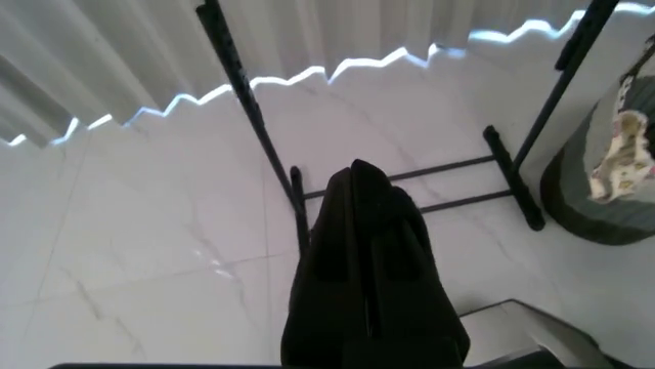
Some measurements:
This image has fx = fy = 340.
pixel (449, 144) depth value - 1.218 m
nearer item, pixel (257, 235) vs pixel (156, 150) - Pixel (257, 235)
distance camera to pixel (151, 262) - 1.104 m
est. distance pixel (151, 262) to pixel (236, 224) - 0.302 m
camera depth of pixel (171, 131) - 1.395 m
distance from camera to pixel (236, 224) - 1.146 m
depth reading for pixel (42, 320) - 1.039 m
